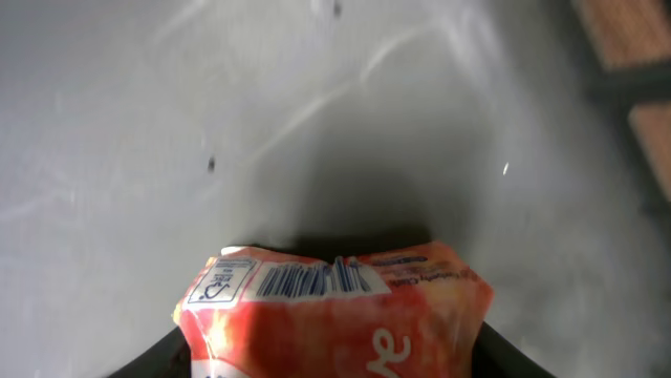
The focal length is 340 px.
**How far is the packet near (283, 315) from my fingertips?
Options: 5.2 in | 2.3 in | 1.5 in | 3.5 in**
1.5 in

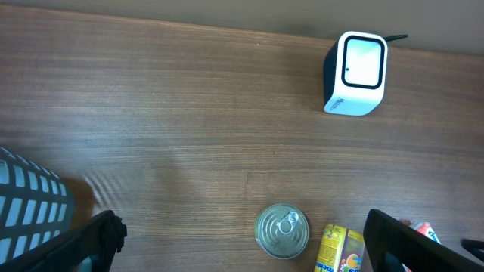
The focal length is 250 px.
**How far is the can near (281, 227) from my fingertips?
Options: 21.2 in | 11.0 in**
11.0 in

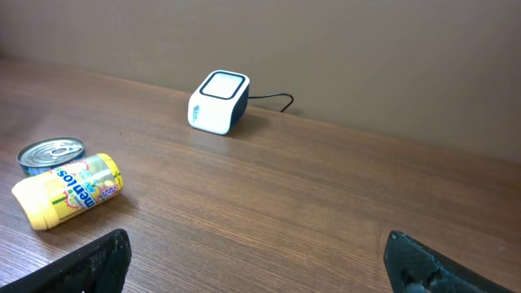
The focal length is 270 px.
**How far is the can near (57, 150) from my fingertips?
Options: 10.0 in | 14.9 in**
14.9 in

